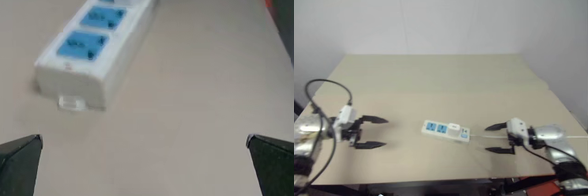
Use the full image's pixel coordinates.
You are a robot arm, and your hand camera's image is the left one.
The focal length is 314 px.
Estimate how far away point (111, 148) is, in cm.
21.8
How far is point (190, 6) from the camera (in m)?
0.326
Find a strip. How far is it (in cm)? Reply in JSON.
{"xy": [97, 41], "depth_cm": 24.4}
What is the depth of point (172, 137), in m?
0.220
